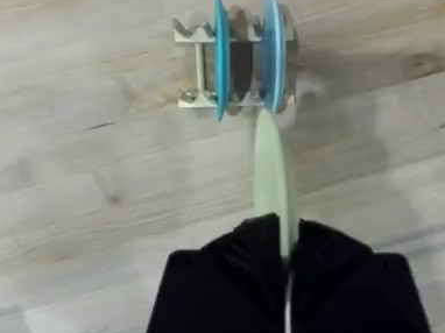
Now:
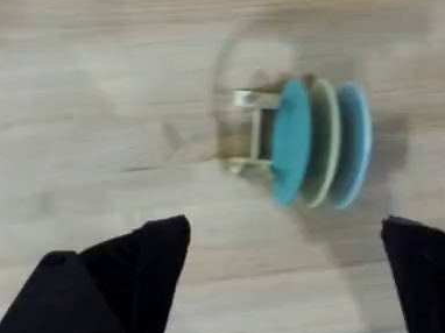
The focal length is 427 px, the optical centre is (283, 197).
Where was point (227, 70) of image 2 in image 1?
[165, 19]
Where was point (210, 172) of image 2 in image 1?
[165, 118]
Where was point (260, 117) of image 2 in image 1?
[200, 51]
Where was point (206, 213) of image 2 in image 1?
[169, 158]
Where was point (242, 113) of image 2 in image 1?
[186, 57]
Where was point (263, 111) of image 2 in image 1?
[202, 45]
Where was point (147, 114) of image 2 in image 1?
[100, 73]
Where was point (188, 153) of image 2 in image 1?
[142, 103]
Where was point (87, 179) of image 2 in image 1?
[56, 143]
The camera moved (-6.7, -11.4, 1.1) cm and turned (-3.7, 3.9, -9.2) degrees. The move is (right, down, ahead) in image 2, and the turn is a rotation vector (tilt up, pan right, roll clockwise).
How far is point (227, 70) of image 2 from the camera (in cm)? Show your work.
Same point in image 1: (165, 19)
Lens distortion: small
Corrected for the turn = (165, 19) rotated by (3.7, -3.9, 9.2) degrees = (163, -38)
Shift in y = -38 − 70 = -108 px
Pixels from centre = -38 − 197 = -235 px
Depth = (focal length × move down − pixels from centre × move ahead) ÷ shift = (427 × (-11.4) − (-235) × 1.1) ÷ (-108) = (-4867.8 − (-258.5)) ÷ (-108) = -4609.3 ÷ (-108) = 42.7 cm
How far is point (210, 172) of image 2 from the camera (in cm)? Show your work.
Same point in image 1: (165, 118)
Lens distortion: small
Corrected for the turn = (165, 118) rotated by (3.7, -3.9, 9.2) degrees = (148, 66)
Shift in y = 66 − 172 = -106 px
Pixels from centre = 66 − 197 = -131 px
Depth = (focal length × move down − pixels from centre × move ahead) ÷ shift = (427 × (-11.4) − (-131) × 1.1) ÷ (-106) = (-4867.8 − (-144.1)) ÷ (-106) = -4723.7 ÷ (-106) = 44.6 cm
